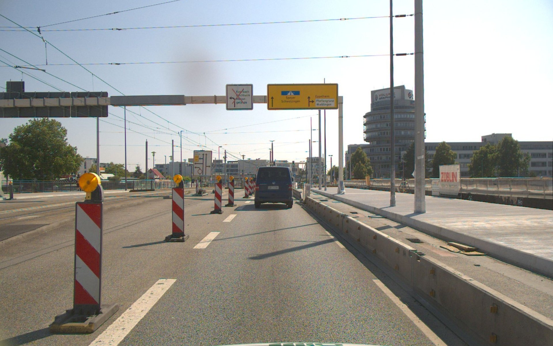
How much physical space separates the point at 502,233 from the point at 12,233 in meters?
11.5

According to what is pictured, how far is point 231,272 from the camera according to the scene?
289 inches

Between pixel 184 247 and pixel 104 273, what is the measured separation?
202 inches

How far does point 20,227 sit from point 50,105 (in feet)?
97.2

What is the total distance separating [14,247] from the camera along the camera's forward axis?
9.48 m

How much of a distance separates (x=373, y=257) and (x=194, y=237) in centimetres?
475

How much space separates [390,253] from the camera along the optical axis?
7.48m

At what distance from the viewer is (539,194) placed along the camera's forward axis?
1895cm

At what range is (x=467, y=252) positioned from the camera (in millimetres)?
9798

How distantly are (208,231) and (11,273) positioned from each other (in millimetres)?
6175

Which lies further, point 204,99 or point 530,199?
point 204,99

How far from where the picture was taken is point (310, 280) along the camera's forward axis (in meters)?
6.76

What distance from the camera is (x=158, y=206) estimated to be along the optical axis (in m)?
23.3

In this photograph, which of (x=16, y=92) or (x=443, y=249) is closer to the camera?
(x=443, y=249)

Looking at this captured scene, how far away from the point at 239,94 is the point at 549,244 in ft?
102

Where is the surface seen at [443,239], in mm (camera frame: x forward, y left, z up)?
(12137, -4256, -1726)

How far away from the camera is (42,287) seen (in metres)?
6.19

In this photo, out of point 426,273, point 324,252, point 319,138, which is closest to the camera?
point 426,273

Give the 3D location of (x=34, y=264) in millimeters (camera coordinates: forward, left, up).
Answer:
(7845, 4159, -1510)

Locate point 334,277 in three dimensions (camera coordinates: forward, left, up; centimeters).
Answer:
(696, -80, -153)

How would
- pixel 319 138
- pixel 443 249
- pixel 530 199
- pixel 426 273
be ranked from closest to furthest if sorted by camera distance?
pixel 426 273 → pixel 443 249 → pixel 530 199 → pixel 319 138

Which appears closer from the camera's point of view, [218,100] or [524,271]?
[524,271]

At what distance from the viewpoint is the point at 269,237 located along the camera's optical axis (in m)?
11.6
